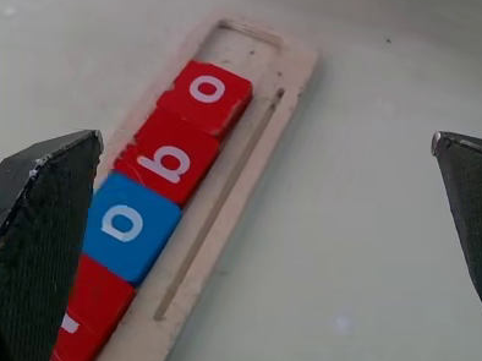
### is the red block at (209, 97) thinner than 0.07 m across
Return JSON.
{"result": true}

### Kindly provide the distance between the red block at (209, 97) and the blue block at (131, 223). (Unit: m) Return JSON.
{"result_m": 0.062}

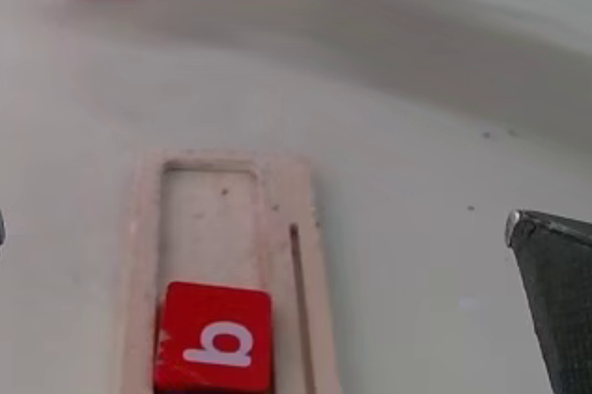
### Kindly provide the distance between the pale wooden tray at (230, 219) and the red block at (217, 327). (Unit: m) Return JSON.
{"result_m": 0.047}

